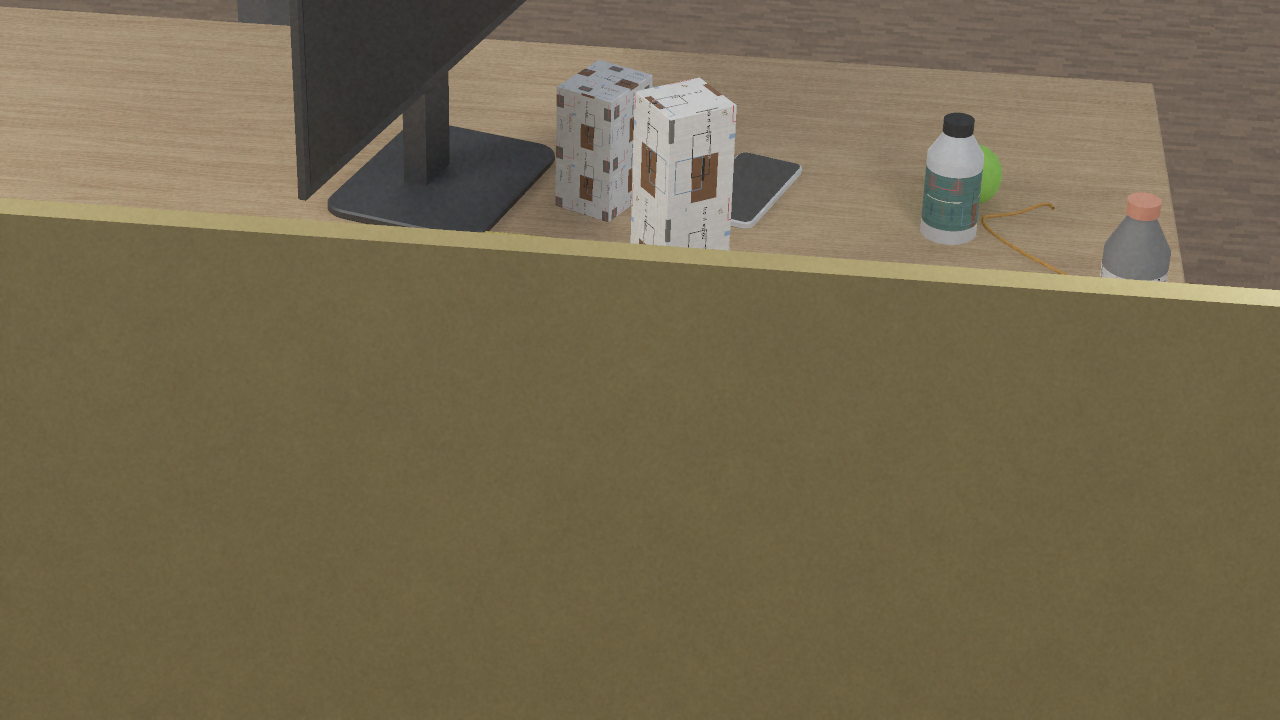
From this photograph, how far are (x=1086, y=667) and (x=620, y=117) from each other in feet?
3.287

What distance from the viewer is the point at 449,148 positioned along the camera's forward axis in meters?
2.633

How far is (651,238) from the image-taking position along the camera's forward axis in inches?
92.94

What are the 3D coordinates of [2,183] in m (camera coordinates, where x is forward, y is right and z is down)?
(2.598, -0.641, -0.178)

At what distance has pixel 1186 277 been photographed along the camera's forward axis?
3824 mm

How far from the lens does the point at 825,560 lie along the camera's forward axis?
1647 mm

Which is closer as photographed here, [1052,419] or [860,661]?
[1052,419]

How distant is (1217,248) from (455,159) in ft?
5.394

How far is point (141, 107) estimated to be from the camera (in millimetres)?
2756

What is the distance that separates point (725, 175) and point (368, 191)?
0.429 metres

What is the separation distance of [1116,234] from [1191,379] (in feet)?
2.493

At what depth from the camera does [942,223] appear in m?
2.531

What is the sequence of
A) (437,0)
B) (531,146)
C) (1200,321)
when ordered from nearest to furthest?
(1200,321)
(437,0)
(531,146)

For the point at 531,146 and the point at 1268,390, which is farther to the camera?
the point at 531,146

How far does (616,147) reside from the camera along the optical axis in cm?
252.9

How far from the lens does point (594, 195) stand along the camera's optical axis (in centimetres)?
255.6

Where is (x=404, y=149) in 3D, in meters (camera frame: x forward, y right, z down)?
(2.586, -0.236, -0.211)
